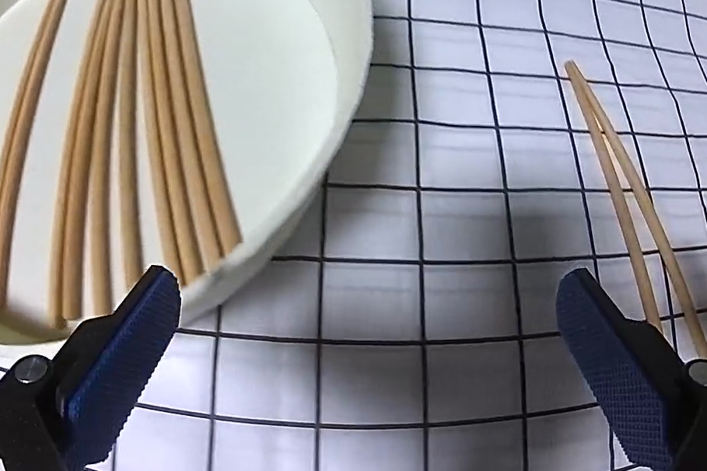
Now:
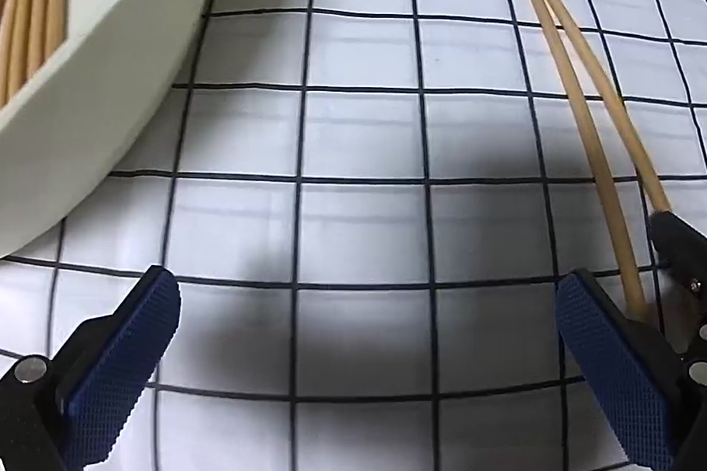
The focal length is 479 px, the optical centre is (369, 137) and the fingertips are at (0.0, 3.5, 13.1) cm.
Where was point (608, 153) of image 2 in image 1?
[638, 233]
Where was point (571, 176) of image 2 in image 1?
[612, 252]
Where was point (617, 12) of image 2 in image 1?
[645, 115]
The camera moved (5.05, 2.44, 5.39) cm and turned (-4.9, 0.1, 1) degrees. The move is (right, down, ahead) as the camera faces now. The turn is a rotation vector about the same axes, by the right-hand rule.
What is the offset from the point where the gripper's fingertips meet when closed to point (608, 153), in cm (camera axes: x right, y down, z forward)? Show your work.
Same point in image 1: (638, 233)
Lens distortion: too large to triangulate
Estimated depth ≈ 18.5 cm
Right of the camera ≈ 10.1 cm
Down from the camera ≈ 0.7 cm
From the fingertips = (right, down, depth) - fingertips = (10.1, 0.7, 18.5) - (0.0, 3.5, 13.1) = (10.1, -2.8, 5.4) cm
Is that point where the fingertips would close? no
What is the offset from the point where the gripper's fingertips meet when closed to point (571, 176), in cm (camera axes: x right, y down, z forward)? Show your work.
Same point in image 1: (612, 252)
Lens distortion: too large to triangulate
Estimated depth ≈ 18.0 cm
Right of the camera ≈ 8.1 cm
Down from the camera ≈ 1.5 cm
From the fingertips = (right, down, depth) - fingertips = (8.1, 1.5, 18.0) - (0.0, 3.5, 13.1) = (8.1, -2.0, 4.9) cm
Is that point where the fingertips would close? no
